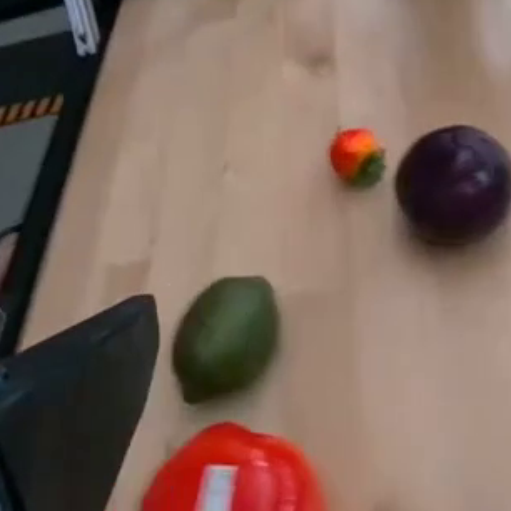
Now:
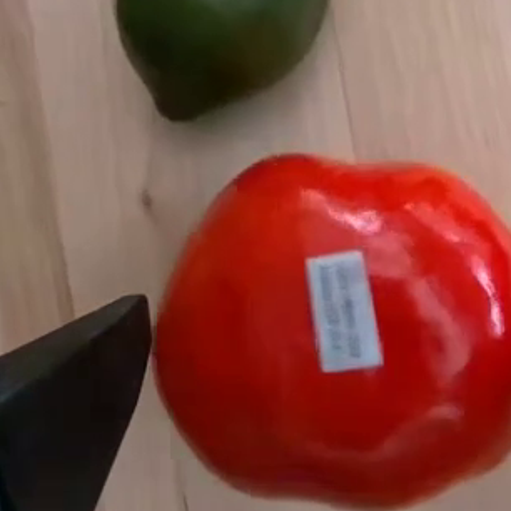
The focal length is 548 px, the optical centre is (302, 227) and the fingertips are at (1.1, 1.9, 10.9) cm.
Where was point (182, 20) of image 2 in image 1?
[192, 362]
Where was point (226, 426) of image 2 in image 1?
out of view
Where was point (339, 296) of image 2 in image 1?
[221, 485]
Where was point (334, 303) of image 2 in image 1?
[217, 488]
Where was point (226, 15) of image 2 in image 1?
[209, 363]
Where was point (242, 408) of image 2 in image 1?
out of view
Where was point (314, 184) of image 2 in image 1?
[232, 436]
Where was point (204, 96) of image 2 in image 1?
[202, 395]
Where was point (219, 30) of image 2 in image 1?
[207, 369]
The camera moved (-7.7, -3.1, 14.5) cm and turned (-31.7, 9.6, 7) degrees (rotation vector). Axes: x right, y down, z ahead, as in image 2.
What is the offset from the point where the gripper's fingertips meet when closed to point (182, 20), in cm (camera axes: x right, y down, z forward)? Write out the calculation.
Match in image 1: (192, 362)
Lens distortion: small
Corrected for the turn = (192, 362) rotated by (31.7, -9.6, -7) degrees = (87, 69)
Shift in x = 87 - 182 = -95 px
Pixels from centre = 87 - 302 = -215 px
Depth = (focal length * move right - pixels from centre * move ahead) / shift = (548 * (-7.7) - (-215) * 14.5) / (-95) = (-4219.6 - (-3117.5)) / (-95) = -1102.1 / (-95) = 11.6 cm
Right of the camera = (x - centre x) * depth / focal length = (182 - 302) * 11.6 / 548 = -2.5 cm
Down from the camera = (y - centre y) * depth / focal length = (20 - 227) * 11.6 / 548 = -4.4 cm
From the fingertips = (right, down, depth) - fingertips = (-2.5, -4.4, 11.6) - (1.1, 1.9, 10.9) = (-3.6, -6.3, 0.7) cm
If I closed now, would that point be between the fingertips? no
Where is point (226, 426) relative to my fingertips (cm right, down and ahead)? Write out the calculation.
Match in image 1: out of view, so can't triangulate
Estimated depth ≈ 9.7 cm
Right of the camera = (x - centre x) * depth / focal length = (226 - 302) * 9.7 / 548 = -1.3 cm
Down from the camera = (y - centre y) * depth / focal length = (426 - 227) * 9.7 / 548 = 3.5 cm
From the fingertips = (right, down, depth) - fingertips = (-1.3, 3.5, 9.7) - (1.1, 1.9, 10.9) = (-2.4, 1.6, -1.2) cm
If I closed now, would that point be between the fingertips? maybe
